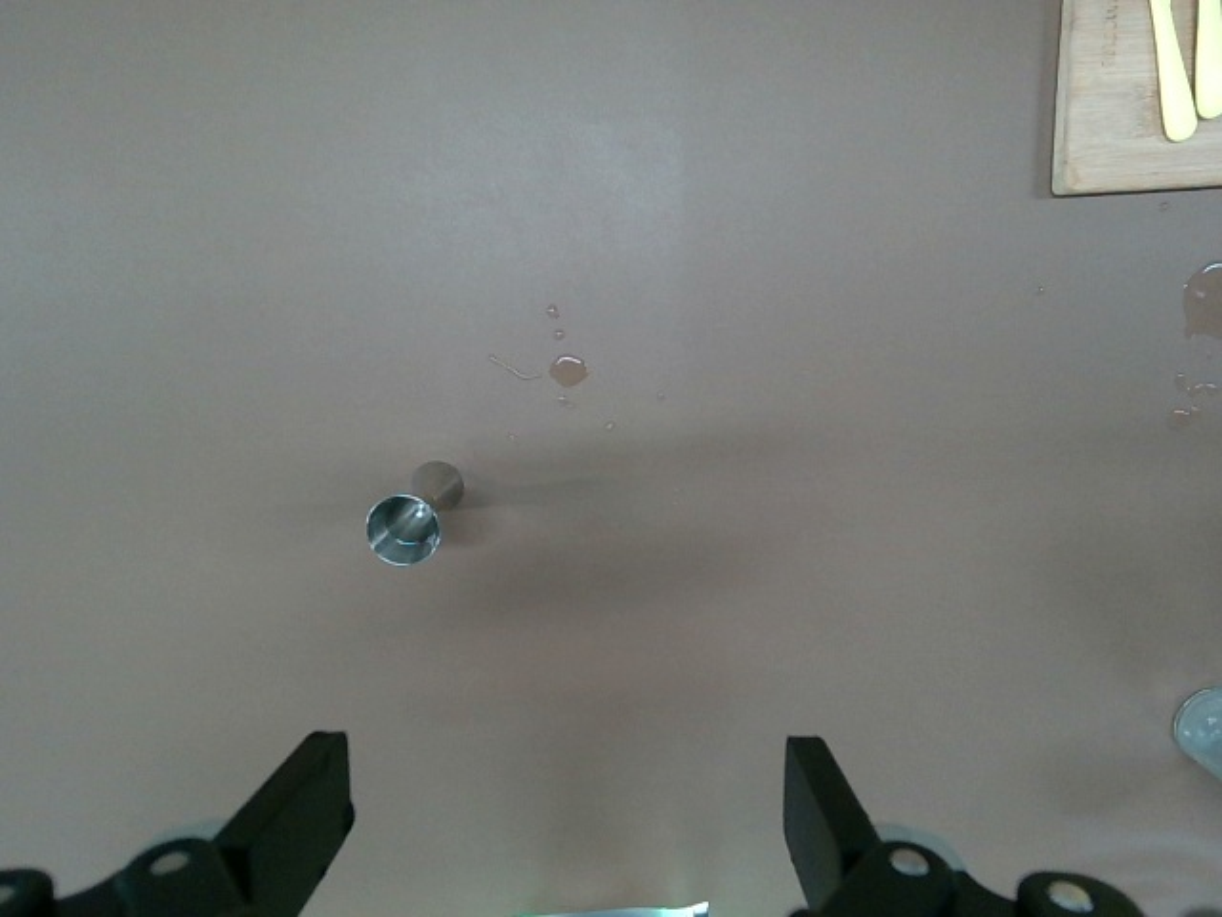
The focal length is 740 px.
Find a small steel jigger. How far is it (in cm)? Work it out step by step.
Position in the image: (401, 526)
Opposite edges: (400, 493), (440, 539)
Apparent size = sqrt((440 - 400)**2 + (539 - 493)**2) = 61 px
Physical size ~ 4.1 cm
Depth = focal length * physical size / apparent size = 740 * 4.1 / 61 = 49.7 cm
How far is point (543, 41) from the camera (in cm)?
51.3
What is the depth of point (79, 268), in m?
0.532
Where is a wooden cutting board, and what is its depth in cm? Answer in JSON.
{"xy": [1110, 148], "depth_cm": 53.4}
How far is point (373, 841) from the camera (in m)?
0.661
